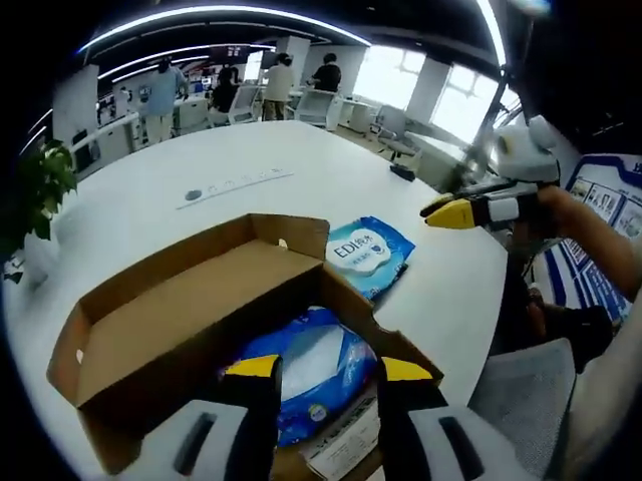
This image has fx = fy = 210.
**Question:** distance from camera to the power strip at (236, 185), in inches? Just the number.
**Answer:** 16.0

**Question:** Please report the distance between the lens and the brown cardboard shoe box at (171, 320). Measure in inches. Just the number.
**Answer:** 5.4

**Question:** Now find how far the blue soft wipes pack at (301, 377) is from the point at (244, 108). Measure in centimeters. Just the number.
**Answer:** 276.8

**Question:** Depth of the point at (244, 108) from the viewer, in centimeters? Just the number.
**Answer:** 186.7

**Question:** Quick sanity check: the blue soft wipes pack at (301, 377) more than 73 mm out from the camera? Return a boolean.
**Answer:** true

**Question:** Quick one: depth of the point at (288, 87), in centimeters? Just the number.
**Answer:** 215.5

